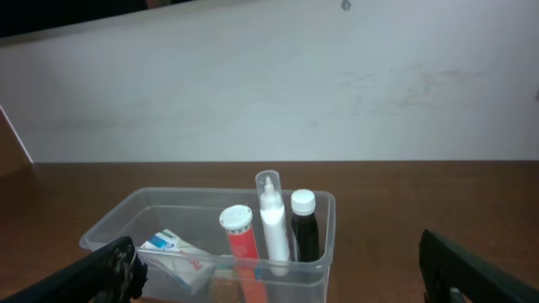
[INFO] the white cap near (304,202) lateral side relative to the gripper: Right
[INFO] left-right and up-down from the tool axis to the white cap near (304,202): Right by 0.044 m, down by 0.124 m
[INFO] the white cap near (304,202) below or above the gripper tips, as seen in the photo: Above
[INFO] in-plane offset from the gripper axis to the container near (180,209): Left by 0.144 m, down by 0.204 m
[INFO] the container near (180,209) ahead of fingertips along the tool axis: 0.295 m
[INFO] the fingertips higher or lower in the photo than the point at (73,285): Higher
